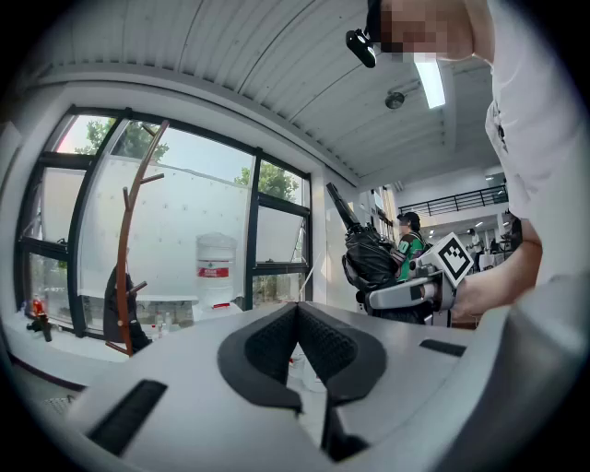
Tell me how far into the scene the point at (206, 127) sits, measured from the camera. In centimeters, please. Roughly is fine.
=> Depth: 117 cm.
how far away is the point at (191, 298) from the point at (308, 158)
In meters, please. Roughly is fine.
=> About 2.15 m.
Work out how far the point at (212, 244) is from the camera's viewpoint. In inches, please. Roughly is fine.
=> I'd say 29 in.
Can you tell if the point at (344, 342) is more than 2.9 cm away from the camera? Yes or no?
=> Yes.
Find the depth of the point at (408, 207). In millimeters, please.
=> Maybe 5130 mm.
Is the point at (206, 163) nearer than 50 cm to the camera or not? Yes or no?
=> No.
